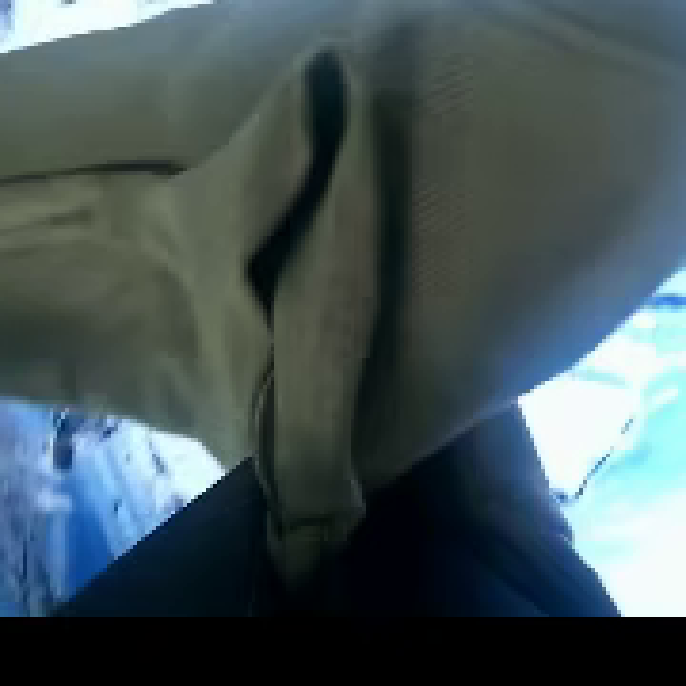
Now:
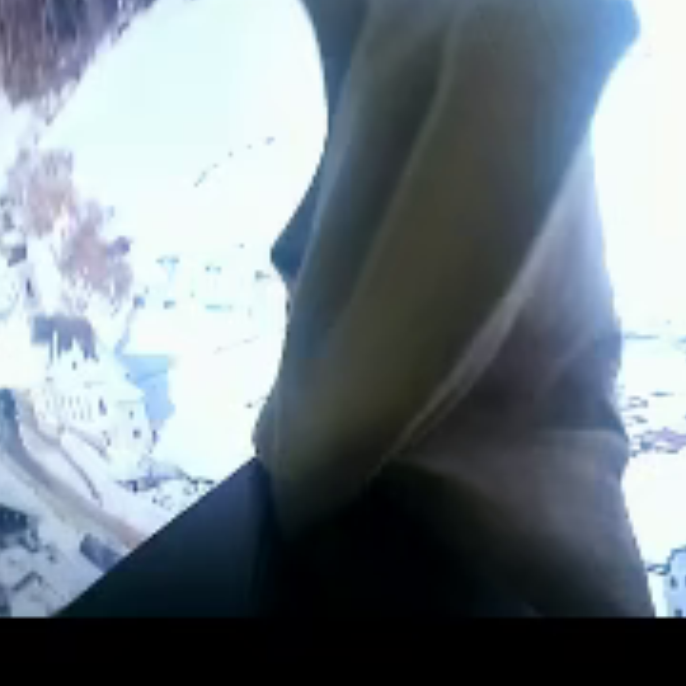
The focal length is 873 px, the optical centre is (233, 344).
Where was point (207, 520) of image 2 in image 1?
on the gripper
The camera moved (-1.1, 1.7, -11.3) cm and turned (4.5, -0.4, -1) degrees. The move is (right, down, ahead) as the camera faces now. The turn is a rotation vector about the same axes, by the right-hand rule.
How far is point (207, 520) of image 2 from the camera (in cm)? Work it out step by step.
In image 1: it moves with the camera, so can't triangulate
Depth ≈ 13.0 cm
